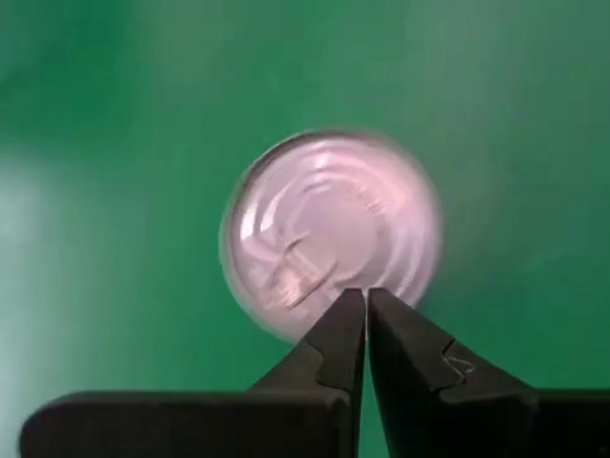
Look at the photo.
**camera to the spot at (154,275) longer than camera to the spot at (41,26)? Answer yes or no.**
No

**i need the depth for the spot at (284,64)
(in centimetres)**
20.5 cm

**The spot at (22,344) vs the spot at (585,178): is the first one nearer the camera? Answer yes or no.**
No

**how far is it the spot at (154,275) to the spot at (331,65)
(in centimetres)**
13.6 cm

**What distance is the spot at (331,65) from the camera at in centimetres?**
19.9 cm

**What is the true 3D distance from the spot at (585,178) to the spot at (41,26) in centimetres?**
29.6 cm

